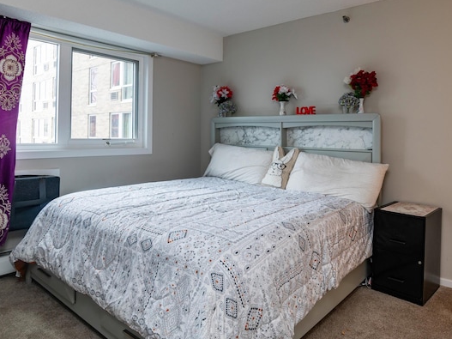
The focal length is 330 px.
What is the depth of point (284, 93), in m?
3.455
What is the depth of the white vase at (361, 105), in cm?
299.0
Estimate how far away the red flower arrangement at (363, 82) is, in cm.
292.2
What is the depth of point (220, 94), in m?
3.969
